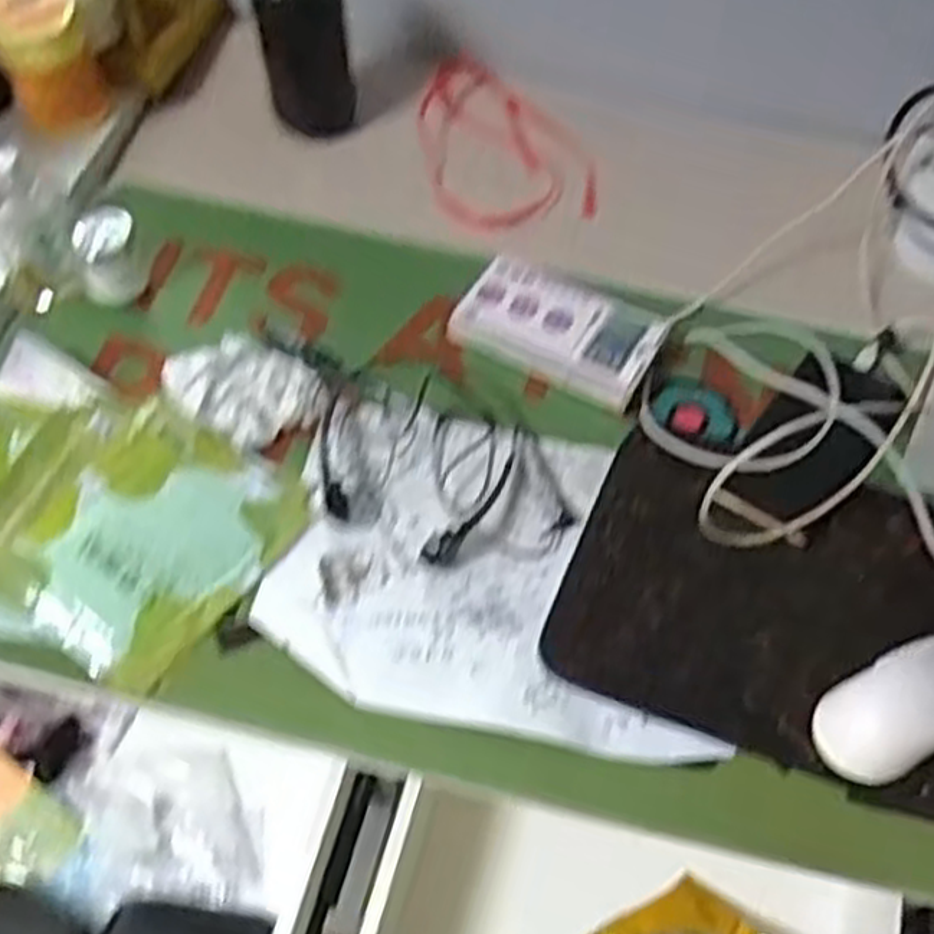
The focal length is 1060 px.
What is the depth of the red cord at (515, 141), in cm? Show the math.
Edge pixels: (423, 160), (595, 160)
Real size ~ 13.7 cm
Apparent size = 595 - 423 = 172 px
Distance = focal length * real size / apparent size = 1060 * 13.7 / 172 = 84.4 cm
